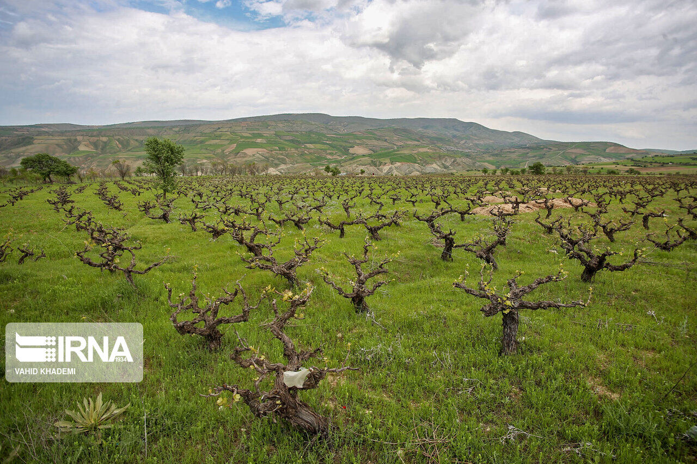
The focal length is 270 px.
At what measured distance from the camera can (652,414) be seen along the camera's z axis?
5672 mm

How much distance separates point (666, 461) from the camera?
15.7 feet

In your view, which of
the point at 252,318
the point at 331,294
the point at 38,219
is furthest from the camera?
the point at 38,219

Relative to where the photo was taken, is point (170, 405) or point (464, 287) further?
point (464, 287)

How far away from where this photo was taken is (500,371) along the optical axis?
7254mm

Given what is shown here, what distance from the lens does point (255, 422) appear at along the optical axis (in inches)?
219

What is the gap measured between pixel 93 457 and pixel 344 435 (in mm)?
4366

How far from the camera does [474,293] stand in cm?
831

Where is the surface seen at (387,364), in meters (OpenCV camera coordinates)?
(1.11, 3.72, 7.64)

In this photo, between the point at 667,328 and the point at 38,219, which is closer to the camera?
the point at 667,328

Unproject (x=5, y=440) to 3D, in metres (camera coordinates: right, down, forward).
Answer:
(-5.76, 3.51, 4.58)

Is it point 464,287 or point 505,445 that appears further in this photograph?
point 464,287

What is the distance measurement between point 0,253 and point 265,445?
17545 millimetres

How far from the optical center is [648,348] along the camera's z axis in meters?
8.12

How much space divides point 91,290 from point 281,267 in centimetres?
792

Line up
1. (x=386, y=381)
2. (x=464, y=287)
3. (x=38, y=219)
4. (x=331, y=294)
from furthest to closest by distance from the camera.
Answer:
(x=38, y=219), (x=331, y=294), (x=464, y=287), (x=386, y=381)

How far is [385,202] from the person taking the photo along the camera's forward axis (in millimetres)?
44188

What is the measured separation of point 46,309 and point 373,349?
1171cm

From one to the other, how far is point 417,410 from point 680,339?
9038 mm

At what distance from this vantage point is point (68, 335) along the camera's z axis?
324 inches

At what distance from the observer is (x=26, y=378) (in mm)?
6355

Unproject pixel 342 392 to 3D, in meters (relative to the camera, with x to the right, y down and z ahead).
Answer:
(-0.14, 3.86, 6.56)

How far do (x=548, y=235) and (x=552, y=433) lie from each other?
793 inches
